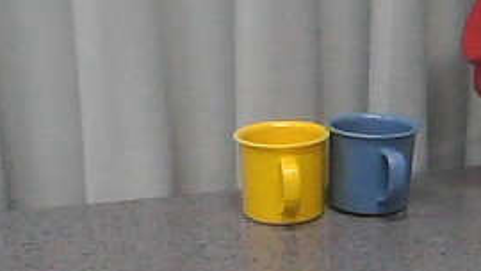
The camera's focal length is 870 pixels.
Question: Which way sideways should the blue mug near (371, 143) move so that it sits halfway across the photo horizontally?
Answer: left

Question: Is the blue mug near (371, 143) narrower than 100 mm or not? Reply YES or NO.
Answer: YES.

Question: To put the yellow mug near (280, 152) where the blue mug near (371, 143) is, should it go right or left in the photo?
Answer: right

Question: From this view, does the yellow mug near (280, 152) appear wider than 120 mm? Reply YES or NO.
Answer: NO.

